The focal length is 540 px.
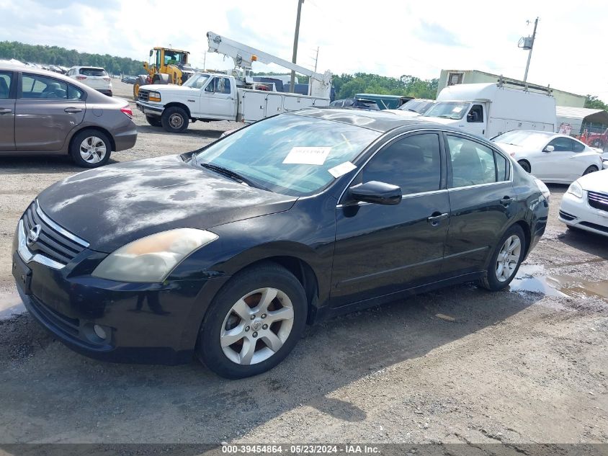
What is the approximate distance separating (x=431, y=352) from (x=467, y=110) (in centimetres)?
1353

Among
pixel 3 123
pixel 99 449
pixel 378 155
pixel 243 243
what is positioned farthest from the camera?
pixel 3 123

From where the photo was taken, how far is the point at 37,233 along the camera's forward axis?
127 inches

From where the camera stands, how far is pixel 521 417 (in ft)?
11.0

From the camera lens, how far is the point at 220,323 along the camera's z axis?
10.2 ft

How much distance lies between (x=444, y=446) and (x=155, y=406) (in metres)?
1.64

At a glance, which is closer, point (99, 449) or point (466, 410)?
point (99, 449)

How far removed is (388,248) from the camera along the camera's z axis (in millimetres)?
3992

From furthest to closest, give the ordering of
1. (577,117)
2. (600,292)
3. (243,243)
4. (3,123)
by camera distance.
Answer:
(577,117) > (3,123) > (600,292) > (243,243)

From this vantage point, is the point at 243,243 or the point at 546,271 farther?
the point at 546,271

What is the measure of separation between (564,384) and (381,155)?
2112mm

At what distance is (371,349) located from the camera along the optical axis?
398cm

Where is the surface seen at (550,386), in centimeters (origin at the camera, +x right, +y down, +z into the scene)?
(174, 112, 378)

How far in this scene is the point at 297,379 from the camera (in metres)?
3.46

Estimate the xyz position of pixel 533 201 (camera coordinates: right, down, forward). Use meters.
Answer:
(2.34, -0.27, 5.48)

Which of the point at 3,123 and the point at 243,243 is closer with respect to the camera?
the point at 243,243

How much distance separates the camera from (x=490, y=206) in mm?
4882

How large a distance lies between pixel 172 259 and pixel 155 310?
284mm

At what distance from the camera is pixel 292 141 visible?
4.29m

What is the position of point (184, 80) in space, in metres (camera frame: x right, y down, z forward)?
(-6.45, -7.94, 28.85)

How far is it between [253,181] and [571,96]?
48.0 m

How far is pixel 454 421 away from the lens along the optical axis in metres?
3.21

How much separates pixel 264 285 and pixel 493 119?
15450mm
